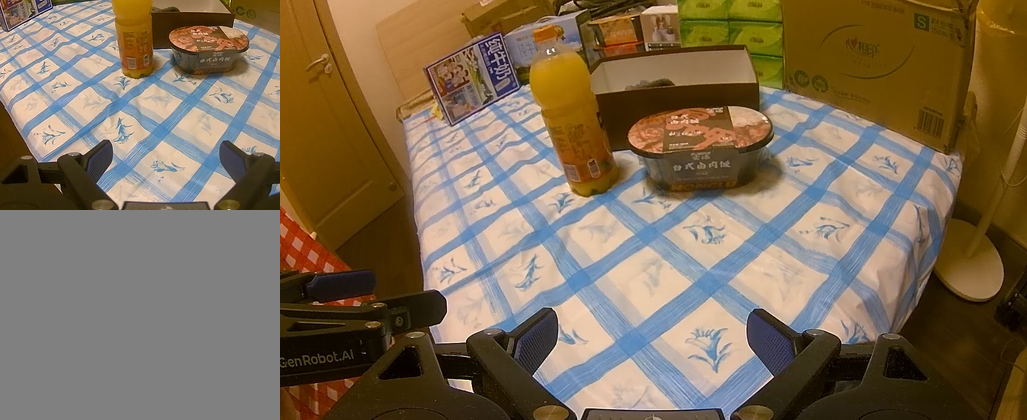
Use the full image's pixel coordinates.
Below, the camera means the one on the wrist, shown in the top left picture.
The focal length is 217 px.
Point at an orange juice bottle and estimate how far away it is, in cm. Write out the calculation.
Location: (132, 23)
Edges: (114, 22), (151, 21)
Apparent size = √((151 - 114)² + (22 - 21)²) = 37 px
Actual size ≈ 8.3 cm
Depth = focal length · actual size / apparent size = 217 · 8.3 / 37 = 48.7 cm
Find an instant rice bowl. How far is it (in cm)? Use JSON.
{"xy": [209, 48], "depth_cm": 48.8}
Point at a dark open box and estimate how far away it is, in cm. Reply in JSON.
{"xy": [194, 16], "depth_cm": 57.1}
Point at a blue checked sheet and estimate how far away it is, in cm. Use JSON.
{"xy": [143, 110], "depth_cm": 45.8}
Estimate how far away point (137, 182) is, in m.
0.336
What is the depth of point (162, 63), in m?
0.586
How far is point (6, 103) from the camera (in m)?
0.462
